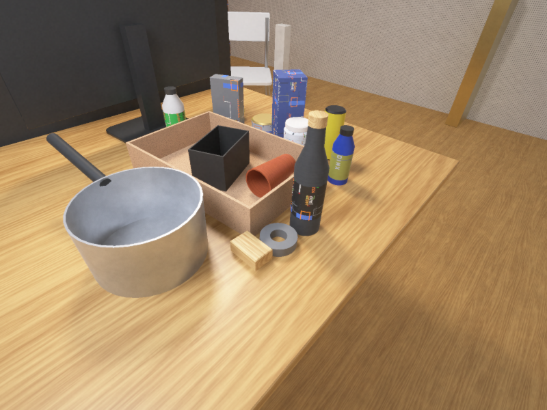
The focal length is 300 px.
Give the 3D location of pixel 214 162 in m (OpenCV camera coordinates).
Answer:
(-0.126, -0.090, 0.645)

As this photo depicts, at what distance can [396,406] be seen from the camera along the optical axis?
39.58 inches

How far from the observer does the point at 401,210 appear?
2.151ft

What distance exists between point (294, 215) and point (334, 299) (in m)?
0.168

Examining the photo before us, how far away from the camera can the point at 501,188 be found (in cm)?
204.9

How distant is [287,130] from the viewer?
73.5 centimetres

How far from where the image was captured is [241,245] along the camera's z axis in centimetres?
52.2

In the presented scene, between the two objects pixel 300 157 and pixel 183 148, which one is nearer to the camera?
pixel 300 157

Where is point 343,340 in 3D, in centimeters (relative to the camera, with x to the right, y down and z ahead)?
(27.3, 52.9, 117.8)

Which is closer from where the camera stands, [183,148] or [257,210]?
[257,210]

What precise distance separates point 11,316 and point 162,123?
0.638m

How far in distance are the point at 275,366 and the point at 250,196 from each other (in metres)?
0.366

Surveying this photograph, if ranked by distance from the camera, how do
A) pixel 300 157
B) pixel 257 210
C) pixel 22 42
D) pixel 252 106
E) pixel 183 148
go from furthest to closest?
pixel 252 106 > pixel 183 148 > pixel 22 42 > pixel 257 210 > pixel 300 157

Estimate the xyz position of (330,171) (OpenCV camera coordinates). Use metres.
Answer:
(0.135, -0.080, 0.714)

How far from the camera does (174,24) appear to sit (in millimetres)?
855

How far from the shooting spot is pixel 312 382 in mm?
1057

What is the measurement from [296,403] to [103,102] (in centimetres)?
108.5

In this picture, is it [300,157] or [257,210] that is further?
[257,210]

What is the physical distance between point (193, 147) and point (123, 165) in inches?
8.96

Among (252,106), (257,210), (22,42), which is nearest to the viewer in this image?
(257,210)

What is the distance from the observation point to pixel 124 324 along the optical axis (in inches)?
16.98

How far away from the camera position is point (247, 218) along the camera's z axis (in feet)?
1.782

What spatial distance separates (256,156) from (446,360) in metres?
1.043
